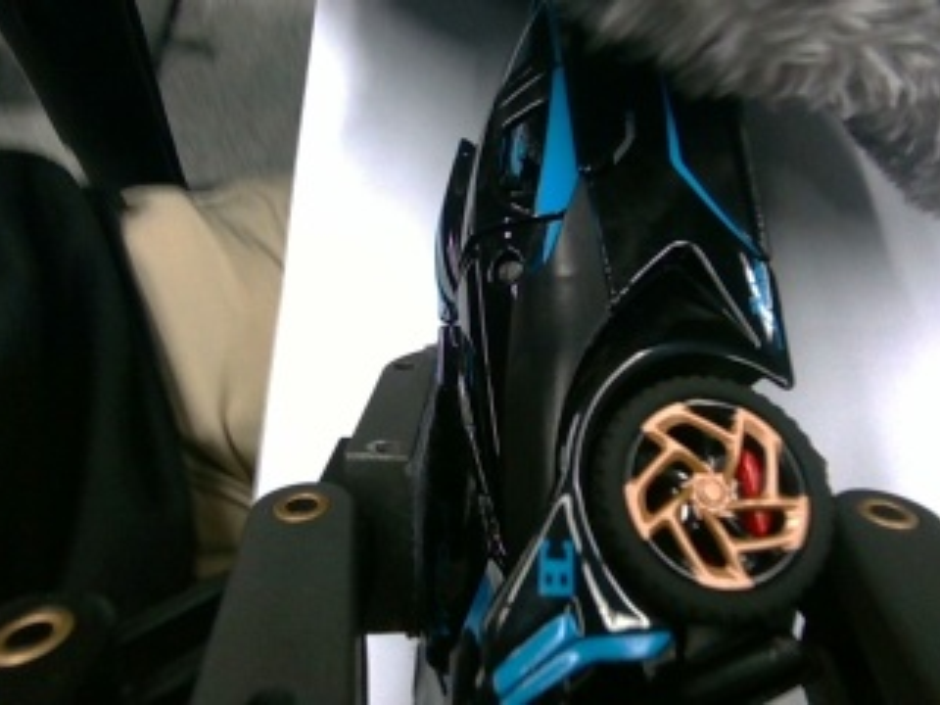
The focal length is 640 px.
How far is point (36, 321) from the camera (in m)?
0.195
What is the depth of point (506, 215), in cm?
8.3
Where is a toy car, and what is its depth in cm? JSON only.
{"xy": [653, 486], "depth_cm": 6.6}
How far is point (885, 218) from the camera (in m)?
0.148
